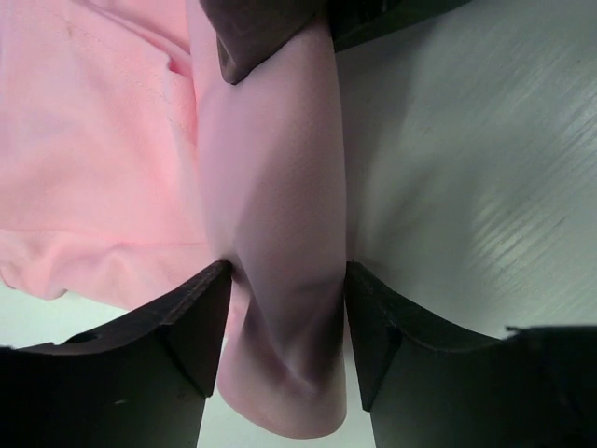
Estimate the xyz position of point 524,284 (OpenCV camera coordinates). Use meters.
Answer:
(0.084, 0.021, 0.135)

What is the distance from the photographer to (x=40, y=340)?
10.84 inches

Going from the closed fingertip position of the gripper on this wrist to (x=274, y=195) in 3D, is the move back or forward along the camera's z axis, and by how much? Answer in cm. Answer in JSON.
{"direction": "back", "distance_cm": 2.6}

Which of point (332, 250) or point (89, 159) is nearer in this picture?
point (332, 250)

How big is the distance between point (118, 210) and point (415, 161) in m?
0.147

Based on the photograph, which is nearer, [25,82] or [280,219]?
[280,219]

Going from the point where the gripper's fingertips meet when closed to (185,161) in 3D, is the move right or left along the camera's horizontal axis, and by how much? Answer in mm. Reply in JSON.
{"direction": "left", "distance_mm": 48}

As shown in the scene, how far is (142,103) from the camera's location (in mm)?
169

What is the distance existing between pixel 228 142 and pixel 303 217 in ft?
0.131

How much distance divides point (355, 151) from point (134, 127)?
0.353 feet

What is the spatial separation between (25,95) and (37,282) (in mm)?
113

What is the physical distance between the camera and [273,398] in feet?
0.473

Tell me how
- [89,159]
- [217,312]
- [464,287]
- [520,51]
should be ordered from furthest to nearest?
[89,159], [464,287], [520,51], [217,312]

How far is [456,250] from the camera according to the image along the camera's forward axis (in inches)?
5.56

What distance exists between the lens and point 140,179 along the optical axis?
0.592ft

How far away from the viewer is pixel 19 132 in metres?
0.197

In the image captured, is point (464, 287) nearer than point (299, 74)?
No

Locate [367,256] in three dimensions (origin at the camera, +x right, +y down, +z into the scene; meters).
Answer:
(0.028, 0.011, 0.156)

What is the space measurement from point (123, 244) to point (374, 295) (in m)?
0.145

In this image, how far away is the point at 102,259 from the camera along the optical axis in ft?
0.660

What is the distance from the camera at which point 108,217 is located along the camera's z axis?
19.0cm

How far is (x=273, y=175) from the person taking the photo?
121 millimetres

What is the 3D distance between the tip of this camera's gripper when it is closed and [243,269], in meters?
0.018

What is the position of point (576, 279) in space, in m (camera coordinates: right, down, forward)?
(0.098, 0.018, 0.128)

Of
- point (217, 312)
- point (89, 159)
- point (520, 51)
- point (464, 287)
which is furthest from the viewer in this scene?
point (89, 159)

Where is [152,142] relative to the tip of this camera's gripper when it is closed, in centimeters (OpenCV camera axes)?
(-6.5, -5.8, 2.4)

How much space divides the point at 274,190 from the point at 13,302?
0.267 meters
